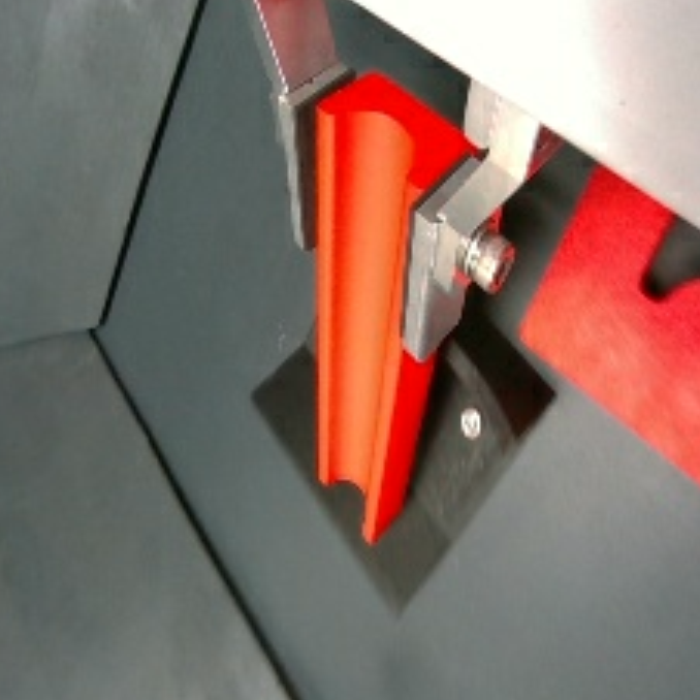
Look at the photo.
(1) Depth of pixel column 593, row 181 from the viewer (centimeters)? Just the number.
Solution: 16.3
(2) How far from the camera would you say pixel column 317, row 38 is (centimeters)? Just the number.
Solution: 13.7
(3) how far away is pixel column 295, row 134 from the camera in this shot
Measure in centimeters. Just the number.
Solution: 13.8
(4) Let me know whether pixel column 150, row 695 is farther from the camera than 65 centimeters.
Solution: no
